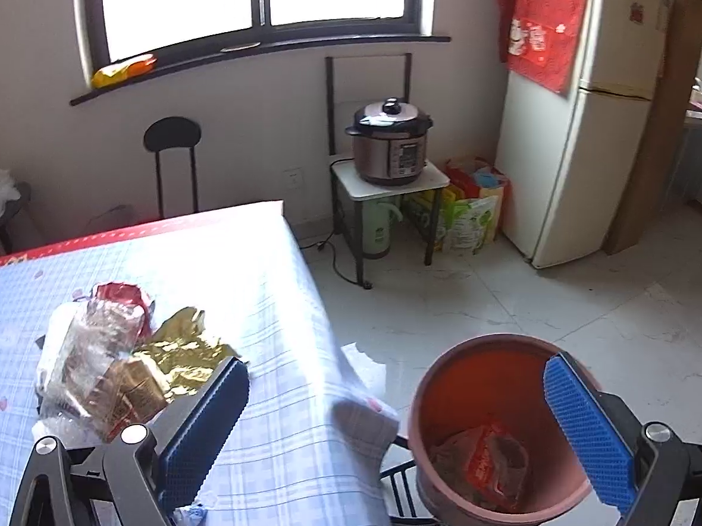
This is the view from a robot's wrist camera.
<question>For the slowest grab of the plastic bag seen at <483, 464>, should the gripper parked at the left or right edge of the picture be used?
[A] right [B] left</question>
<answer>[B] left</answer>
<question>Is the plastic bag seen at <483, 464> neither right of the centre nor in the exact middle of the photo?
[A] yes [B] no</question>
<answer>[B] no</answer>
